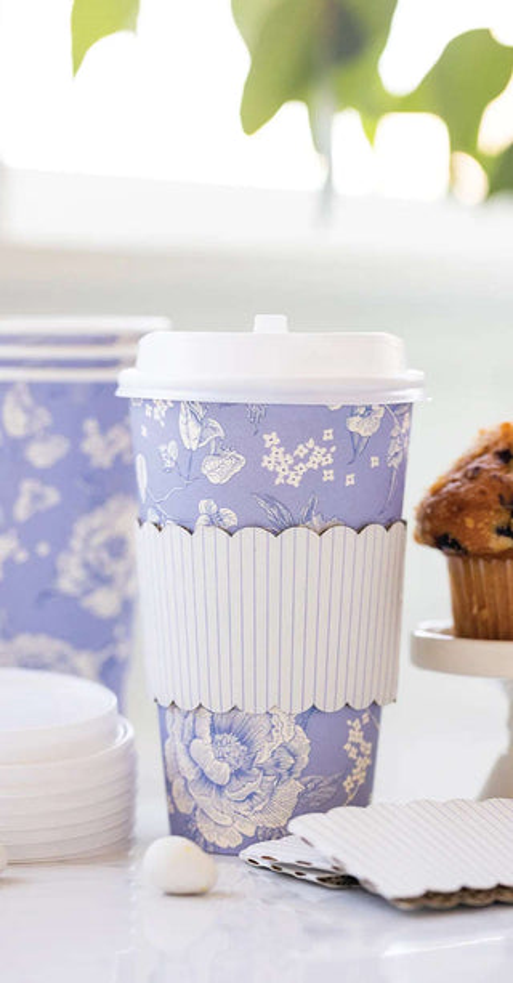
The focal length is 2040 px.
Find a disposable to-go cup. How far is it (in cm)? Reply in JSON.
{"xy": [273, 581], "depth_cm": 61.2}
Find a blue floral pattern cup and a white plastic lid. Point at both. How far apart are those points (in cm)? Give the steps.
Blue floral pattern cup: pixel (273, 496), depth ≈ 60.8 cm
White plastic lid: pixel (271, 366), depth ≈ 60.1 cm
Gap across the image ≈ 3.8 cm
Depth gap = 60.8 - 60.1 = 0.7 cm
Distance = sqrt(gap across the image^2 + depth gap^2) = sqrt(3.8^2 + 0.7^2) = 3.9 cm
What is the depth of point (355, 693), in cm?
62.7
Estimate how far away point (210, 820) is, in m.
0.630
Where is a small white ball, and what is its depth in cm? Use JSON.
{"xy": [178, 866], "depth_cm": 57.4}
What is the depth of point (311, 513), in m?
0.611
